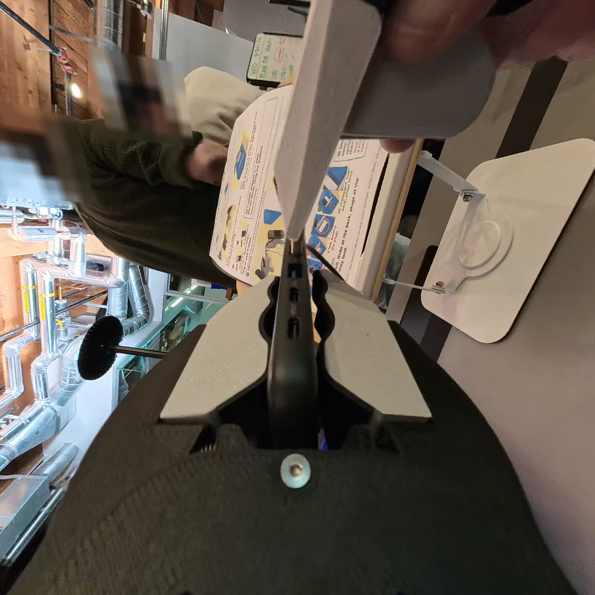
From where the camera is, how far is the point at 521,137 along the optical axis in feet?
1.022

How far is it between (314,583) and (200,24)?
5.410 meters

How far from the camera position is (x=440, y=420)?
0.202ft

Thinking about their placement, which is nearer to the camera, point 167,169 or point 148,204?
point 167,169

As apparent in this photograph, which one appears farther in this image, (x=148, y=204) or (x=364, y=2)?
(x=148, y=204)

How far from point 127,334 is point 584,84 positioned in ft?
12.480

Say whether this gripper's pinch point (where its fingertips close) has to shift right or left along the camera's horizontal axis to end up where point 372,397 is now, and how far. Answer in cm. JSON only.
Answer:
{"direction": "right", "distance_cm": 1.9}

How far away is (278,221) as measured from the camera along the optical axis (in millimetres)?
360

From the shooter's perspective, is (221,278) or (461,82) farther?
(221,278)

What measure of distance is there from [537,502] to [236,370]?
1.080ft

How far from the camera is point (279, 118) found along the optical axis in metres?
0.354

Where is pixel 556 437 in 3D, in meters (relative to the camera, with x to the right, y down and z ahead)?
(0.233, 0.126, 0.224)

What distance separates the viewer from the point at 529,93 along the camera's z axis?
0.311m

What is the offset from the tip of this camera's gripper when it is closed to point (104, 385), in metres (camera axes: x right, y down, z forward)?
(-2.226, 1.021, 2.737)

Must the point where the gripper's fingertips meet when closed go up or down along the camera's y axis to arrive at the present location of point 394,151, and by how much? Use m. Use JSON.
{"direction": "up", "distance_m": 0.055}

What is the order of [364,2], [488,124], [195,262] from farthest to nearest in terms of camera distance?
[195,262] → [488,124] → [364,2]

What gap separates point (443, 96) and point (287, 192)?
53 mm

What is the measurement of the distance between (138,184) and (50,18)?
361.9 cm

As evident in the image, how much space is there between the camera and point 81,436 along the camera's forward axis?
3033 millimetres

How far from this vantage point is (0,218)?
1728mm

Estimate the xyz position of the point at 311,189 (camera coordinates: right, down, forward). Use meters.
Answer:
(0.005, -0.036, 0.083)

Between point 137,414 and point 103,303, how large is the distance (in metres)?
4.359

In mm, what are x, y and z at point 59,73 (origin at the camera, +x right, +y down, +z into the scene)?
(-2459, -2312, 2578)

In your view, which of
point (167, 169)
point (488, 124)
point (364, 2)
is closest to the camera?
point (364, 2)

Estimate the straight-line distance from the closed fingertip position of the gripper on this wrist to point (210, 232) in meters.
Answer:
0.653

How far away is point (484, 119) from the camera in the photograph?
14.73 inches

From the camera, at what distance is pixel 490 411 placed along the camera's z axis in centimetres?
28.6
